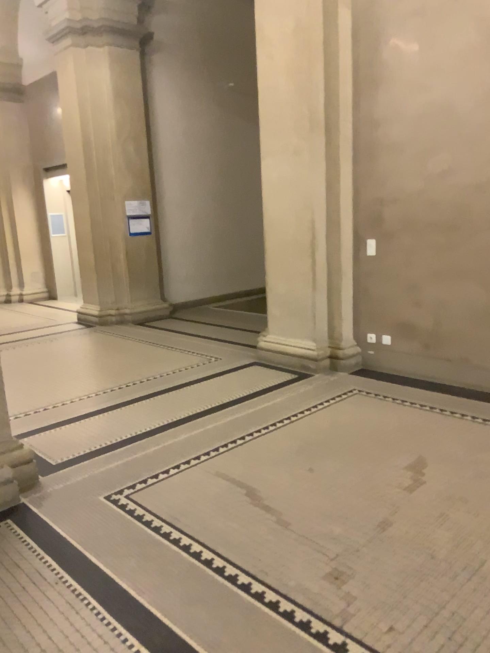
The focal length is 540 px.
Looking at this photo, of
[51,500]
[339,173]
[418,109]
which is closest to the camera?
[51,500]

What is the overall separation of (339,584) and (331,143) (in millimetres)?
3799

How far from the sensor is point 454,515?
2.64 m

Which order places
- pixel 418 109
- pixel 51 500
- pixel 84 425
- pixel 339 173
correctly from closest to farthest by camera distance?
pixel 51 500, pixel 84 425, pixel 418 109, pixel 339 173

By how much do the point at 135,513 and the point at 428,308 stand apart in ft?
10.1

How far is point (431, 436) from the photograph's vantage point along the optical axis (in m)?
3.54

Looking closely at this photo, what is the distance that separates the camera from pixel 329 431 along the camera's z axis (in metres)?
3.70

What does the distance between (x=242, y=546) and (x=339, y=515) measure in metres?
0.53

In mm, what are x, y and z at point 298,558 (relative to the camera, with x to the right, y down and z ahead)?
(240, 1051, 2357)

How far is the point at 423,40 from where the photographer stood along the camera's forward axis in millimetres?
4293

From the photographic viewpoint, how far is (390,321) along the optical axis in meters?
4.98

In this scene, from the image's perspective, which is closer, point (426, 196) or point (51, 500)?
point (51, 500)

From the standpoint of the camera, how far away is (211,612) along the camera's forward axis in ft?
6.76

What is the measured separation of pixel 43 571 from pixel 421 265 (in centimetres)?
368

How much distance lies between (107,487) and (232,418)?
1197mm

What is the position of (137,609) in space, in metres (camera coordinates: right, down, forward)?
(-0.41, 1.13, 2.09)

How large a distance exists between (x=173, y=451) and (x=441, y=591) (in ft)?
6.12

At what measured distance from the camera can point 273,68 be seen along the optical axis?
15.8 feet

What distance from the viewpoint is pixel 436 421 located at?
12.5ft

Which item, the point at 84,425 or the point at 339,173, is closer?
the point at 84,425

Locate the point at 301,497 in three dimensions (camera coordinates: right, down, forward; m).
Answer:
(0.30, 0.95, 2.85)

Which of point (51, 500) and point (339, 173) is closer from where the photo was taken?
point (51, 500)

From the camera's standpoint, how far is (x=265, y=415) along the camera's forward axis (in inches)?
159
